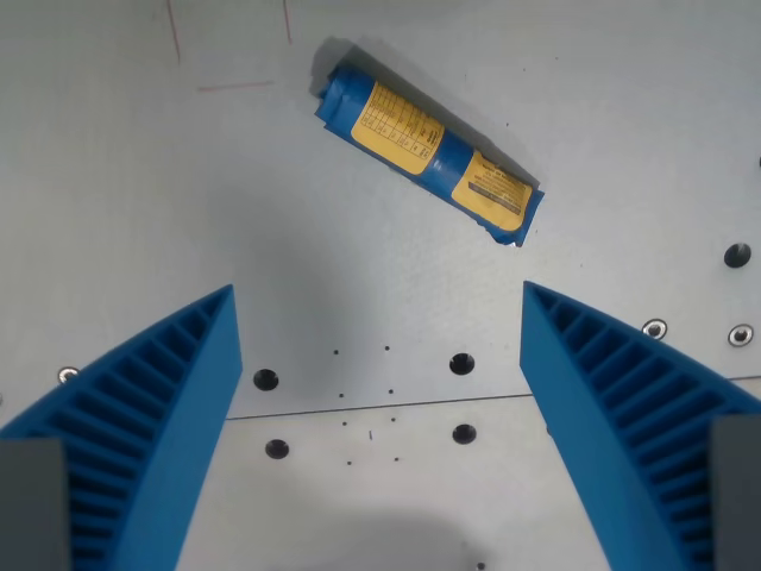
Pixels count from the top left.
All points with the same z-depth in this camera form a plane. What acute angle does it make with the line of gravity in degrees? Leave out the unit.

67

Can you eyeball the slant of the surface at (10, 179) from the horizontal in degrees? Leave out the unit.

0

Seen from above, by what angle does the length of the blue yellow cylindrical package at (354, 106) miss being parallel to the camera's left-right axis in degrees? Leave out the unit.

33

